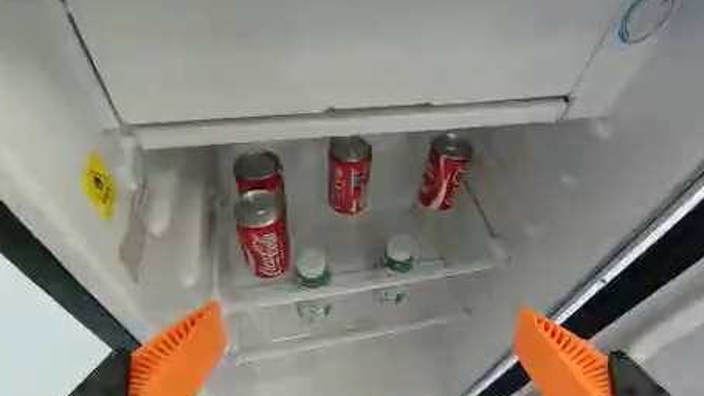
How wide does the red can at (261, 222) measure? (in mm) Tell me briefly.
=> Around 51mm across.
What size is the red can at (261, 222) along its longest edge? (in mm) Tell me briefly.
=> around 108mm
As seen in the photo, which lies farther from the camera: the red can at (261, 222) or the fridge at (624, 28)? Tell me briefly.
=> The red can, I'd say.
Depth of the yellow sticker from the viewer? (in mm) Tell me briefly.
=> Somewhere near 214mm.
